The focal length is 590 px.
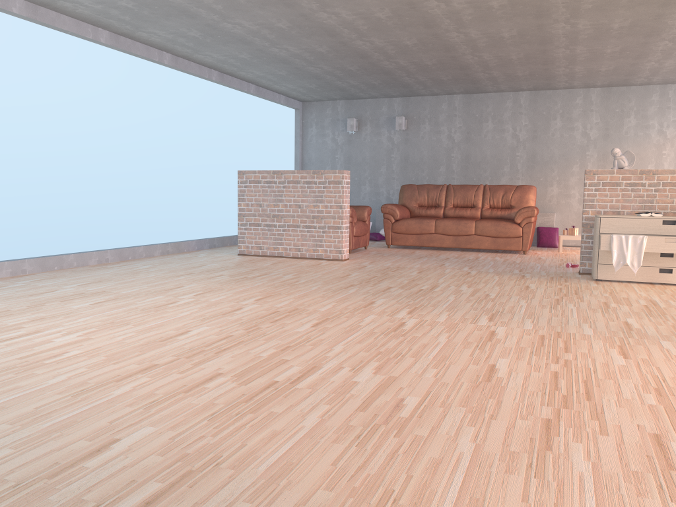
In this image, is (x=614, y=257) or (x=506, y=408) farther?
(x=614, y=257)

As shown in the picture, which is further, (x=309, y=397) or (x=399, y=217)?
(x=399, y=217)

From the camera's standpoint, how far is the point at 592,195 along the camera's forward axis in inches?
229

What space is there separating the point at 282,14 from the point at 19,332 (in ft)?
12.5

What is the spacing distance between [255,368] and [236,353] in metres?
0.26

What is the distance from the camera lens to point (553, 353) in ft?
9.49

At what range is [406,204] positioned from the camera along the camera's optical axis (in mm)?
9171

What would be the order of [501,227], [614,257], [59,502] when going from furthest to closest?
[501,227]
[614,257]
[59,502]

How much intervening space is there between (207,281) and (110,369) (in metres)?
2.60

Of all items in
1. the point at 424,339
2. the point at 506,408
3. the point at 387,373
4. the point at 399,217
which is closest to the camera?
the point at 506,408

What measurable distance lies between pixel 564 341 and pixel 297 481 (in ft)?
6.75

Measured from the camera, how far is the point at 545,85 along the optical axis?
350 inches

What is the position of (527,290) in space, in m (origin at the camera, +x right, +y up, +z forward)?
(1.57, -0.31, 4.85)

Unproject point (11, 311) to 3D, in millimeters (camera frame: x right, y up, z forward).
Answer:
(-2083, -369, 3736)

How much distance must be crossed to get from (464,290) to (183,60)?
4.84 m

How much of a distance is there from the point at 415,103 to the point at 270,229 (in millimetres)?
4259

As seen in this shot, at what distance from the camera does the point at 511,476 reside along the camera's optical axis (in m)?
1.61

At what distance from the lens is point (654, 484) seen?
5.17ft

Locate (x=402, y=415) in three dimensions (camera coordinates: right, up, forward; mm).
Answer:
(225, -566, 2046)

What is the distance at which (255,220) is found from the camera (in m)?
7.22

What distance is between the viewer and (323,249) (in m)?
6.93

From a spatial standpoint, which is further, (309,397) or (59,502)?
(309,397)

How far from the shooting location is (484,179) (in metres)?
9.74
